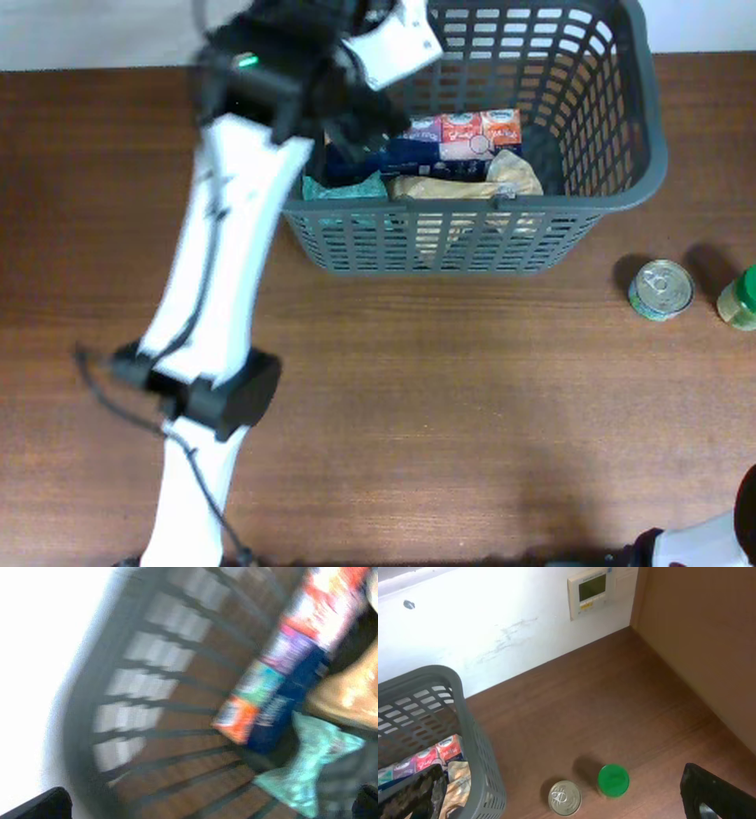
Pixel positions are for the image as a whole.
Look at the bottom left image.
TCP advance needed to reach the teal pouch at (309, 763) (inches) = 8.4
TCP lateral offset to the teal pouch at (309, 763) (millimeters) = right: 112
